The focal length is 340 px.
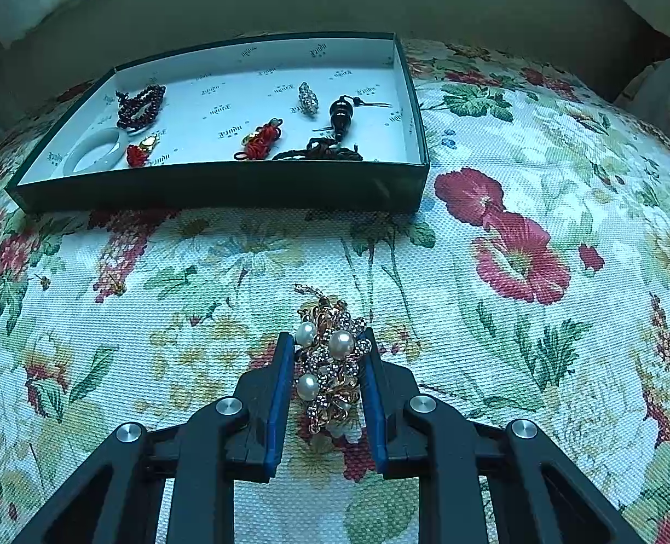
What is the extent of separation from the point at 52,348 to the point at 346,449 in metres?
0.172

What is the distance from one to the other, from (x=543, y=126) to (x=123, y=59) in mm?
658

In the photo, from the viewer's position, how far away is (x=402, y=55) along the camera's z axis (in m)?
0.237

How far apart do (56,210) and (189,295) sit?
0.169 metres

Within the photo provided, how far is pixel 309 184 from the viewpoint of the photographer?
0.169 metres

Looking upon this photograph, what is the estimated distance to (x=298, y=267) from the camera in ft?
0.548

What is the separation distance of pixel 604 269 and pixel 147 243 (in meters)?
0.281

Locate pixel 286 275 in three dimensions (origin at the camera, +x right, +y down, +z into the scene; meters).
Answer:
(-0.024, 0.002, 0.164)

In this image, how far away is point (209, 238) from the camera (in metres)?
0.179

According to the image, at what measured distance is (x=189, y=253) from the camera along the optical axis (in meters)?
0.174

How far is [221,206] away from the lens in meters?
0.190

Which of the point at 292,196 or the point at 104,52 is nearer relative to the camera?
the point at 292,196

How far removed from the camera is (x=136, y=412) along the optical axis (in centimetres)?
12.7

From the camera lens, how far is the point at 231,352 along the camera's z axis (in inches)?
5.67

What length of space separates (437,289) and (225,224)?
121mm

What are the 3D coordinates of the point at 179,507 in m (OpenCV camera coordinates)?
(-0.027, 0.042, 0.044)

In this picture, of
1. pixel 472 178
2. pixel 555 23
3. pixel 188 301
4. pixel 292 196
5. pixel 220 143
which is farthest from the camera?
pixel 555 23

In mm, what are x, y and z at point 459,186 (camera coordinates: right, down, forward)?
(78, -52, 195)

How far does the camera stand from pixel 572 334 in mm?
140

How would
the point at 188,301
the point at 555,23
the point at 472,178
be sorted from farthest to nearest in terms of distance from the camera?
the point at 555,23
the point at 472,178
the point at 188,301

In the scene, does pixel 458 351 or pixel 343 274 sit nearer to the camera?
pixel 458 351

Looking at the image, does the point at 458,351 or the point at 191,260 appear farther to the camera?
the point at 191,260

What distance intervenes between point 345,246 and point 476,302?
73 millimetres
